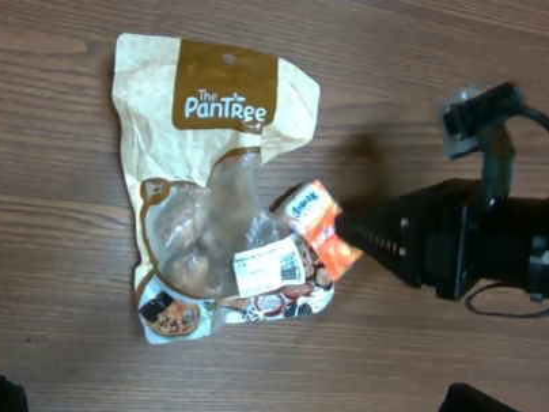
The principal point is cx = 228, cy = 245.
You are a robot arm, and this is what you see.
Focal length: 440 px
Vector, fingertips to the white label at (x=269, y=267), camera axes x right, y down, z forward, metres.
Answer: (0.030, -0.019, 0.212)
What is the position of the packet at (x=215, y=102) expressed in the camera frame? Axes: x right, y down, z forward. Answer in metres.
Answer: (-0.008, -0.094, 0.289)
